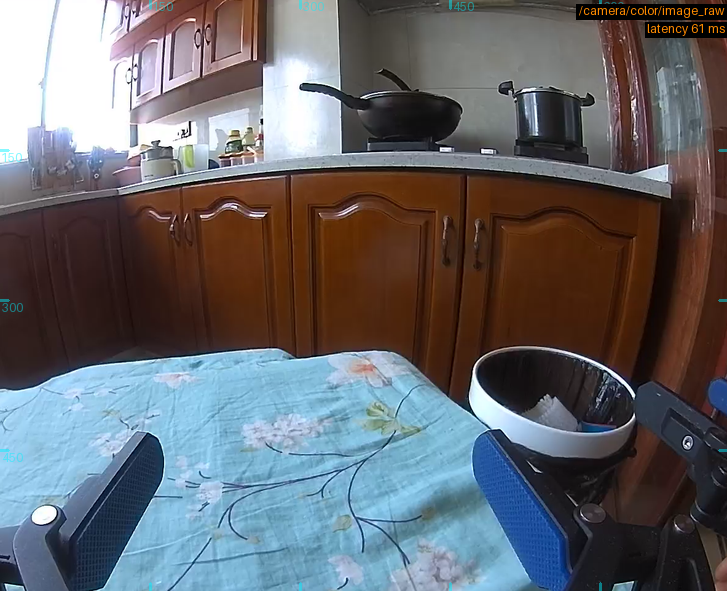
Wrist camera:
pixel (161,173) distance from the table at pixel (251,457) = 67.1 inches
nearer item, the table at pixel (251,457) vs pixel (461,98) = The table at pixel (251,457)
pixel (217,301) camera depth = 46.5 inches
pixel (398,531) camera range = 7.8 inches
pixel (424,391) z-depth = 14.7 inches
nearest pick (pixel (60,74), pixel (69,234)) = Pixel (69,234)
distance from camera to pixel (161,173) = 62.1 inches
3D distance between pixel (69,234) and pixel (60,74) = 50.5 inches
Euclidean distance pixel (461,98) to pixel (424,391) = 54.2 inches
